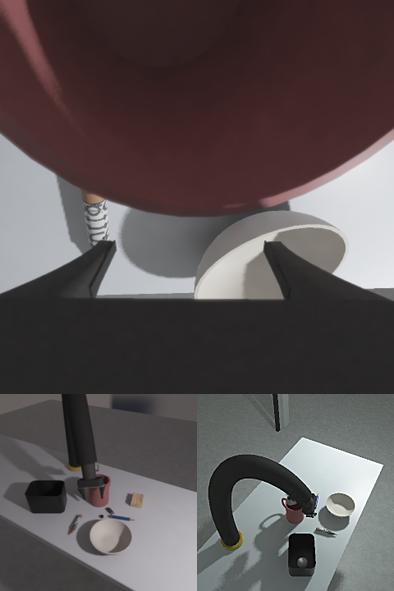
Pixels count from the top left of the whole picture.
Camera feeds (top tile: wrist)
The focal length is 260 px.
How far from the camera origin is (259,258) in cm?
26.8

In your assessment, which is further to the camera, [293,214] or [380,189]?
[380,189]

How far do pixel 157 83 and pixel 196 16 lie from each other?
0.040 m

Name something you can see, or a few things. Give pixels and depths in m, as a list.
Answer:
- marker [95, 217]: 0.165 m
- bowl [251, 261]: 0.269 m

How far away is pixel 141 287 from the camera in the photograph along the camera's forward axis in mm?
260

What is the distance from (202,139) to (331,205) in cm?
21.4

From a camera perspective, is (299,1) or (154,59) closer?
(299,1)

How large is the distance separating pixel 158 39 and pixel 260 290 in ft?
0.795

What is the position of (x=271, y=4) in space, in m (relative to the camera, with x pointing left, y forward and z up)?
(-0.027, 0.095, 0.070)

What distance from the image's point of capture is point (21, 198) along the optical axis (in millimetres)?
159

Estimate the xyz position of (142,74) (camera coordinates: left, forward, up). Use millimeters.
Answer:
(24, 110, 53)

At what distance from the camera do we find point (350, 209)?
10.14 inches

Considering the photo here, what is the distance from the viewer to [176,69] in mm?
122

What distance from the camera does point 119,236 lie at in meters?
0.203

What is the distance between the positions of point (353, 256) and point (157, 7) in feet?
1.127

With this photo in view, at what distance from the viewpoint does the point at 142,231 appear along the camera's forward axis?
20.6cm

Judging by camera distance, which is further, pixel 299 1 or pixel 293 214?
pixel 293 214

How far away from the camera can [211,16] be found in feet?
0.385
